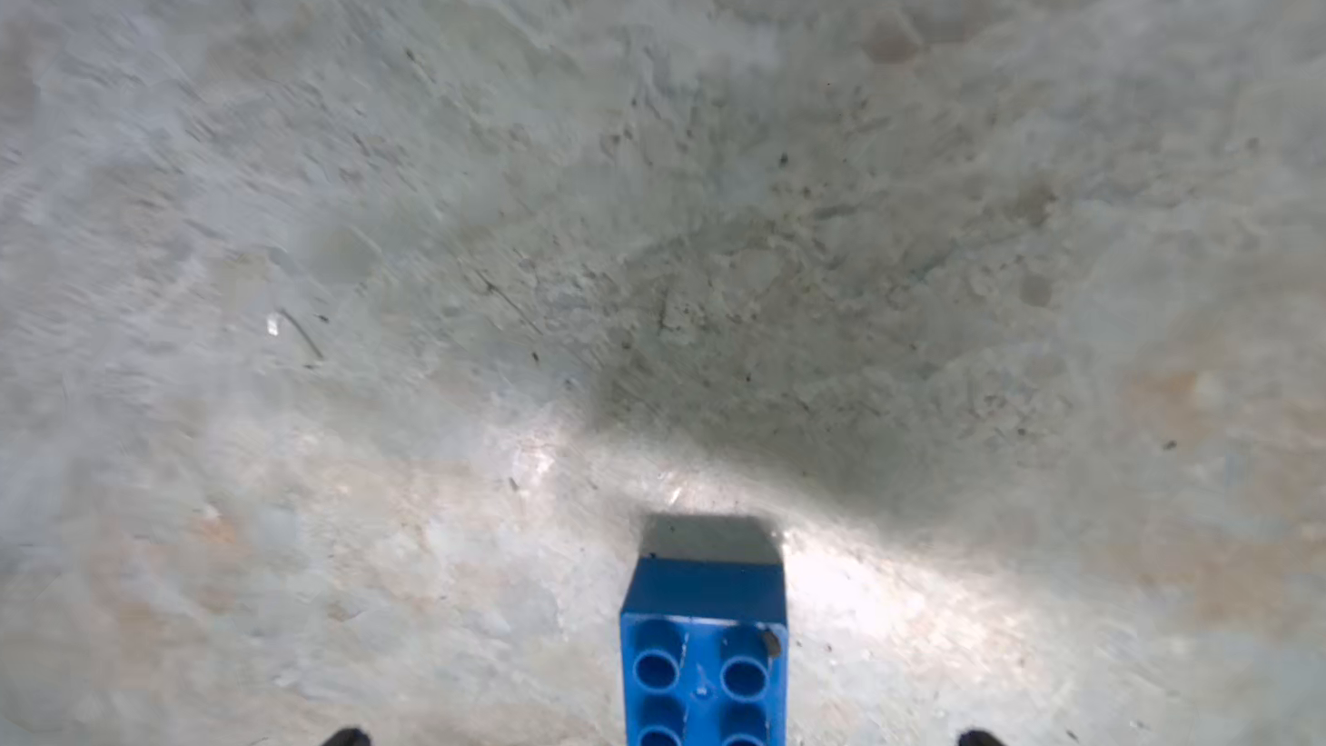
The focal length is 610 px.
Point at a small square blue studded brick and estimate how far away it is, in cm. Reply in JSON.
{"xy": [705, 679], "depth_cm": 11.5}
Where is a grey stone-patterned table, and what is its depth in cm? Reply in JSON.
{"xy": [176, 223], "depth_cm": 12.7}
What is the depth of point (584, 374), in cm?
12.2
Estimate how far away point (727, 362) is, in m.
0.117
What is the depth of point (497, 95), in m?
0.110
